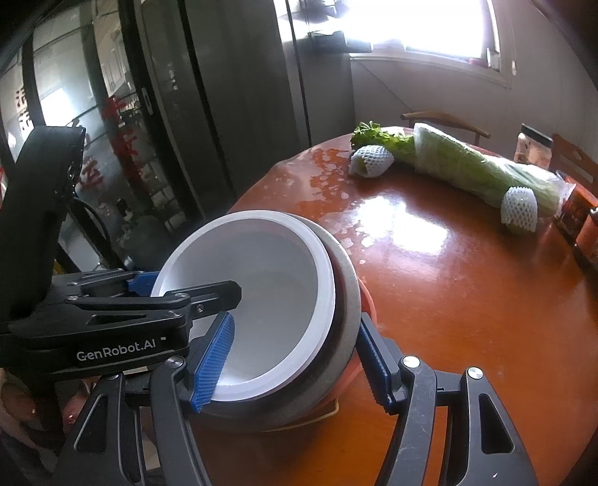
| camera range gap pixel 489,202 over pixel 415,301 | 7.1 cm |
| pixel 159,318 depth from viewpoint | 7.7 cm |
| pixel 382,437 camera range | 11.5 cm |
| which farther pixel 436,428 or pixel 351,227 | Pixel 351,227 |
